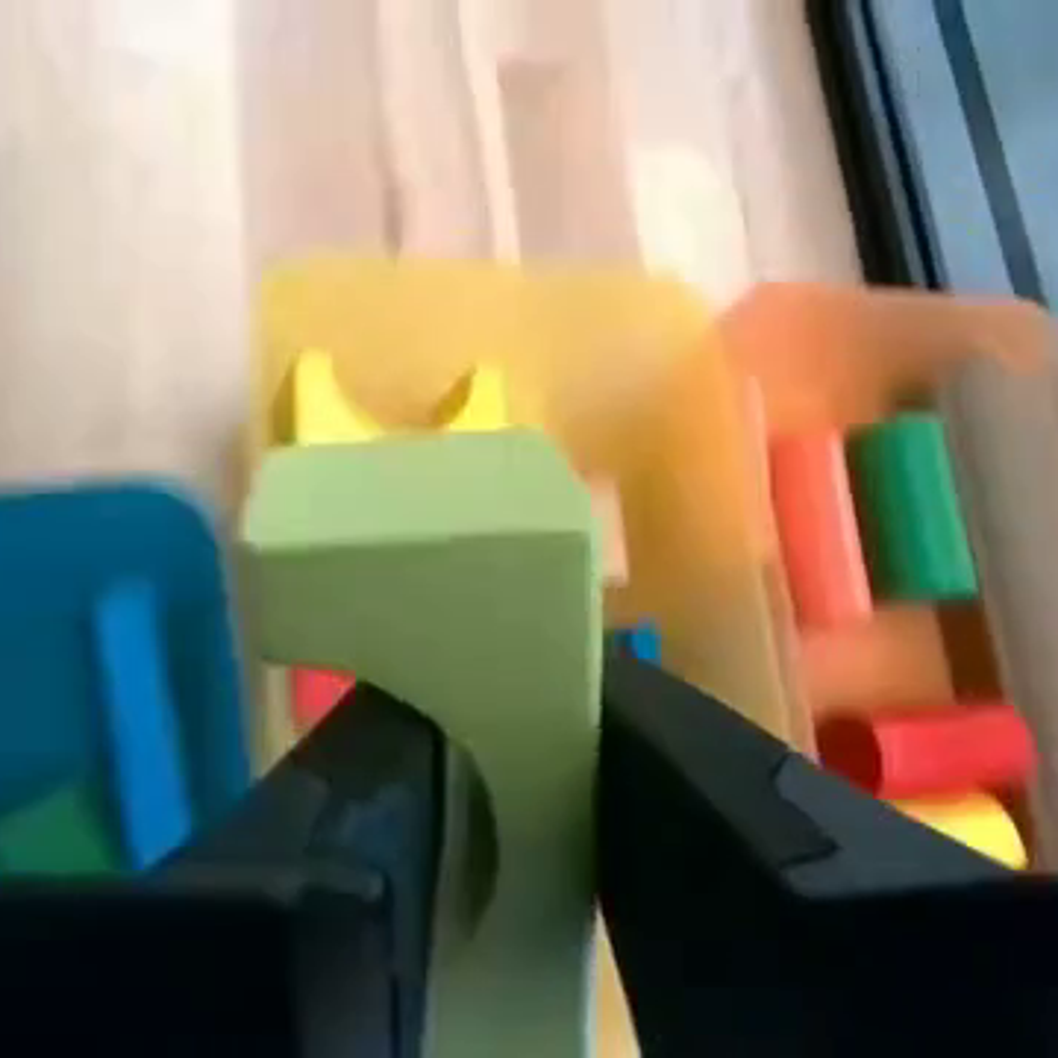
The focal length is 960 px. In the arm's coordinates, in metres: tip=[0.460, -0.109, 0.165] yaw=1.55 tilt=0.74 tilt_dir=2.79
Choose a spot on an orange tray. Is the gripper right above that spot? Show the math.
Orange tray: pixel (977, 386)
Spot straight below the gripper: (267, 788)
Gap right in the picture ≈ 0.226 m
Gap up in the picture ≈ 0.135 m
Picture right, in the arm's axes = (cos(yaw), sin(yaw)) = (cos(1.55), sin(1.55)) = (0.021, 1.000)
Picture up, in the arm's axes = (-sin(yaw), cos(yaw)) = (-1.000, 0.021)
Move = gap right · picture right + gap up · picture up = 0.226 · (0.021, 1.000) + 0.135 · (-1.000, 0.021) = (-0.130, 0.229) m
Target = tip + move = (0.460, -0.109) + (-0.130, 0.229) = (0.330, 0.120) m
Length of the move = √((-0.130)² + 0.229²) = 0.263 m
Lined up (within 0.02 m)? 0.263 ≥ 0.02, so no
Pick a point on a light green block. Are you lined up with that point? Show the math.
Light green block: pixel (418, 574)
Spot straight below the gripper: (267, 788)
Gap right in the picture ≈ -0.018 m, after correcting for the viewing angle (in raw pixels, the point is right of the landing spot)
Gap up in the picture ≈ 0.005 m
Picture right, in the arm's axes = (cos(yaw), sin(yaw)) = (cos(1.55), sin(1.55)) = (0.021, 1.000)
Picture up, in the arm's axes = (-sin(yaw), cos(yaw)) = (-1.000, 0.021)
Move = gap right · picture right + gap up · picture up = -0.018 · (0.021, 1.000) + 0.005 · (-1.000, 0.021) = (-0.005, -0.018) m
Target = tip + move = (0.460, -0.109) + (-0.005, -0.018) = (0.455, -0.127) m
Length of the move = √((-0.005)² + (-0.018)²) = 0.019 m
Lined up (within 0.02 m)? 0.019 < 0.02, so yes
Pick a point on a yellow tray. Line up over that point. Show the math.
Yellow tray: pixel (477, 327)
Spot straight below the gripper: (267, 788)
Gap right in the picture ≈ 0.045 m
Gap up in the picture ≈ 0.124 m
Picture right, in the arm's axes = (cos(yaw), sin(yaw)) = (cos(1.55), sin(1.55)) = (0.021, 1.000)
Picture up, in the arm's axes = (-sin(yaw), cos(yaw)) = (-1.000, 0.021)
Move = gap right · picture right + gap up · picture up = 0.045 · (0.021, 1.000) + 0.124 · (-1.000, 0.021) = (-0.123, 0.048) m
Target = tip + move = (0.460, -0.109) + (-0.123, 0.048) = (0.337, -0.061) m
Length of the move = √((-0.123)² + 0.048²) = 0.132 m
Lined up already (within 0.02 m)? 0.132 ≥ 0.02, so no
